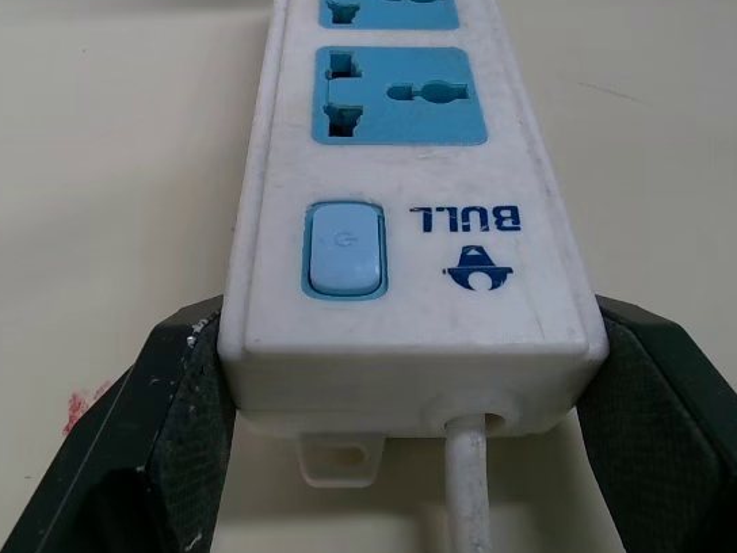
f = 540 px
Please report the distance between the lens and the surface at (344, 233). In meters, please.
0.086

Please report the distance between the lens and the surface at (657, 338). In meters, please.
0.074

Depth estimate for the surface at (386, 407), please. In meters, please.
0.085

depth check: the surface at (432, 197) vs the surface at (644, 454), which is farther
surface at (432, 197)

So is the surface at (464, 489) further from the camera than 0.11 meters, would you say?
no

